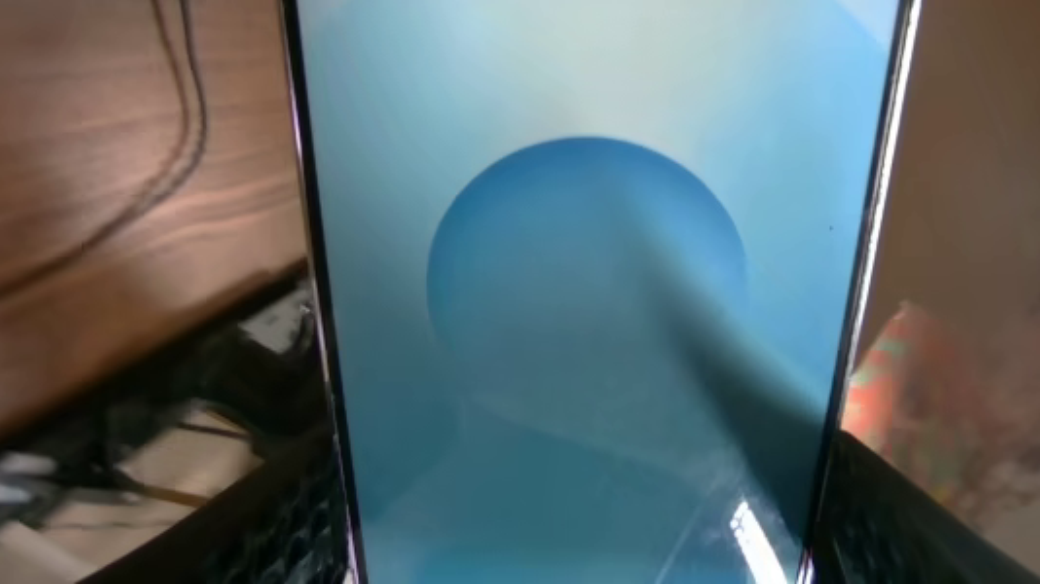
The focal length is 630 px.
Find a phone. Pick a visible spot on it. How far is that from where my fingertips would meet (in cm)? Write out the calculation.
Where the fingertips would meet: at (575, 458), depth ≈ 9.5 cm
Phone: at (600, 69), depth ≈ 7.5 cm
Ahead = object depth − fingertip depth = 7.5 − 9.5 = -2.0 cm
Right of the fingertips ≈ 0.3 cm
Down from the fingertips ≈ -5.3 cm
Straight-line distance = √(ahead² + right² + down²) = √((-2.0)² + 0.3² + (-5.3)²) = 5.7 cm
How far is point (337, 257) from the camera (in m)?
0.082
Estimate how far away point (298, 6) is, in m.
0.073
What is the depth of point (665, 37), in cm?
7.4
